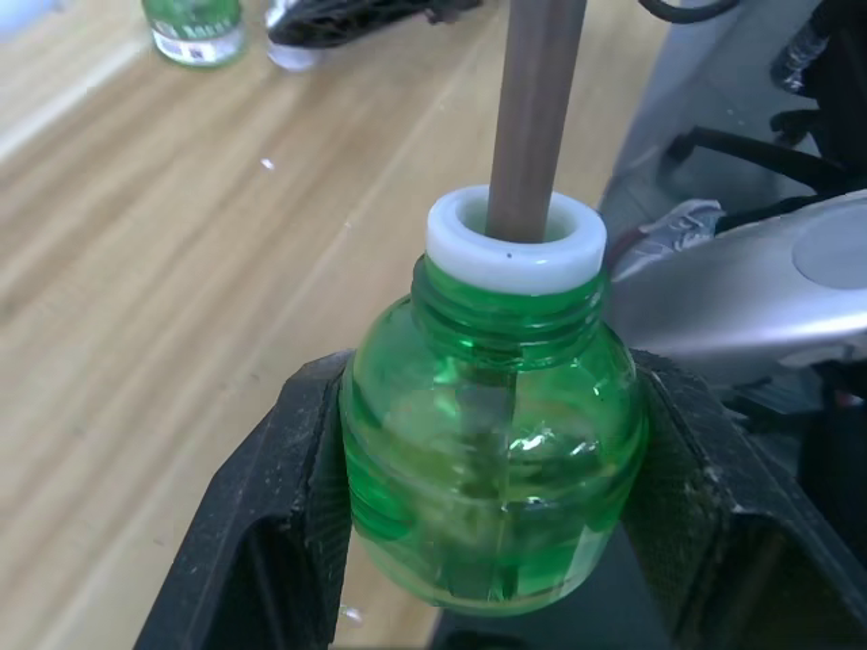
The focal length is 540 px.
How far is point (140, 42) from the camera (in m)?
0.258
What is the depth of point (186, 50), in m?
0.250
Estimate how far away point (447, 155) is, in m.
0.253
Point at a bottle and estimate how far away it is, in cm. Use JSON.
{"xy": [495, 419], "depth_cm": 6.4}
